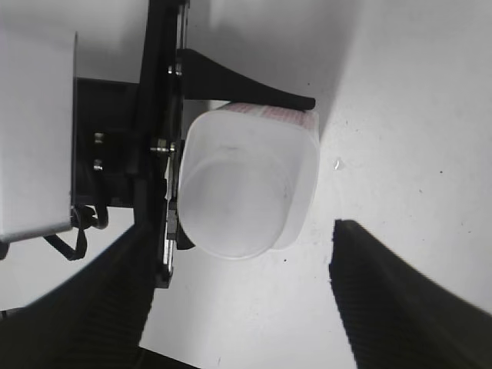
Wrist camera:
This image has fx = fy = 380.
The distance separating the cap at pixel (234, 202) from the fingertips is 17mm.
